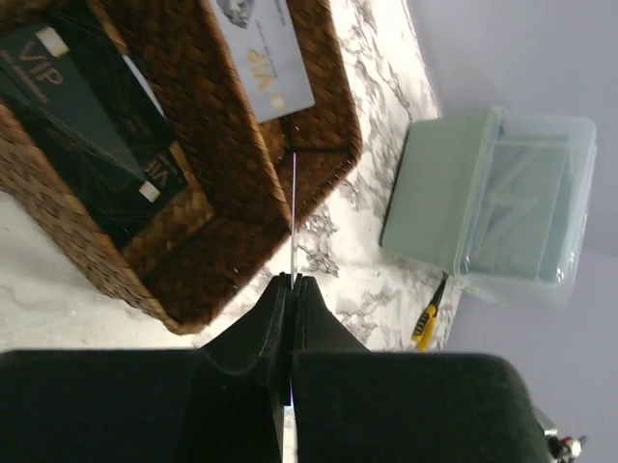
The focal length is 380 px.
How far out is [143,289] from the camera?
16.2 centimetres

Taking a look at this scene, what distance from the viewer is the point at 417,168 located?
0.50 m

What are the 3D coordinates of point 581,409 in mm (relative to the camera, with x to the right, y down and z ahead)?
(528, 339, 733)

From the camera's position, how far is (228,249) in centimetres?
24.3

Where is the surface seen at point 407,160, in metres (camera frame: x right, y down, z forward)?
(0.128, -0.103, 0.513)

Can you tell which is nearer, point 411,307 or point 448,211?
point 448,211

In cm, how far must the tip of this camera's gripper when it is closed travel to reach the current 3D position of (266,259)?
7.7

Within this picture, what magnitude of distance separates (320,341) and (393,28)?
467 millimetres

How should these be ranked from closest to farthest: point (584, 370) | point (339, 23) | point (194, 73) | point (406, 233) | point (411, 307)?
point (194, 73) → point (339, 23) → point (406, 233) → point (411, 307) → point (584, 370)

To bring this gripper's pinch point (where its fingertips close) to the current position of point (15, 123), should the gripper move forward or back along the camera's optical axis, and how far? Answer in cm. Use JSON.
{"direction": "back", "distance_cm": 2.9}

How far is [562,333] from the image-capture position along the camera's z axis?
2.627ft

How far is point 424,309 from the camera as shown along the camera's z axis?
70.7 cm

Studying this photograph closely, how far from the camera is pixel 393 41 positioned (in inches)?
17.94

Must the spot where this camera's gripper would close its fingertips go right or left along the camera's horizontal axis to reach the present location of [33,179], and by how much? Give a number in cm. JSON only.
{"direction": "left", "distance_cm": 10.1}

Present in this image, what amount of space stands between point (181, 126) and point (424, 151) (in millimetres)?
350

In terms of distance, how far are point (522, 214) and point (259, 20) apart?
0.33 metres

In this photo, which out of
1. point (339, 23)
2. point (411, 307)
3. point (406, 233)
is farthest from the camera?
point (411, 307)

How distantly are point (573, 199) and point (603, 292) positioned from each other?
55.1 cm

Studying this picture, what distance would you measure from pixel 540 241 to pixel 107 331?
40.8 centimetres

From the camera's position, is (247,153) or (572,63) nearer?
(247,153)

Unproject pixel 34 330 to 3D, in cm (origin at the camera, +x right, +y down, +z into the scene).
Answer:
(-15.1, 5.1, 20.3)

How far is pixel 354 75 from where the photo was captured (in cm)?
40.2

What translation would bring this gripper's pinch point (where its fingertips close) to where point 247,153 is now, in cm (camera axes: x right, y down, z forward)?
(-3.0, -6.6, 6.7)

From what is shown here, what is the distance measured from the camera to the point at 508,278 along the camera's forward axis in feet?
1.34

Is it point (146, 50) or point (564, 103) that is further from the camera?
point (564, 103)

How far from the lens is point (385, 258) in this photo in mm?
540

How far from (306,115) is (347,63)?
130 millimetres
